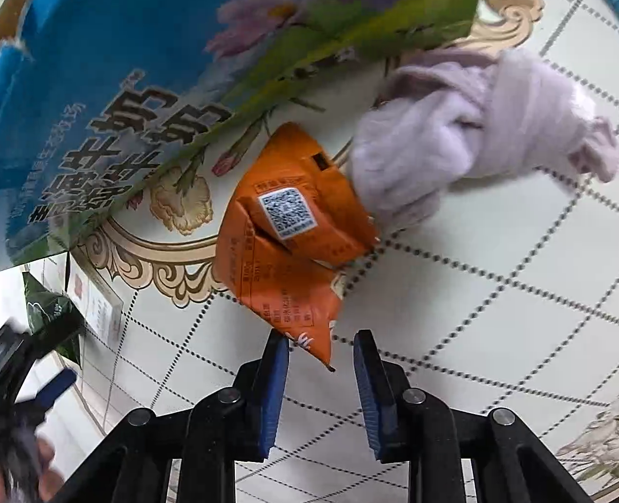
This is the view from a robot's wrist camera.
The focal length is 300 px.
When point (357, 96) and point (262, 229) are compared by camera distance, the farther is point (357, 96).
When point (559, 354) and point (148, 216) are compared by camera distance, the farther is point (148, 216).
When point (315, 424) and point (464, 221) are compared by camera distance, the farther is point (315, 424).
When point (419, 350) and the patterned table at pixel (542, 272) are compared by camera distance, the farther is point (419, 350).
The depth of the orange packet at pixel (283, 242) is 10 centimeters.
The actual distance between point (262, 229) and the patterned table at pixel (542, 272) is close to 12 centimeters.
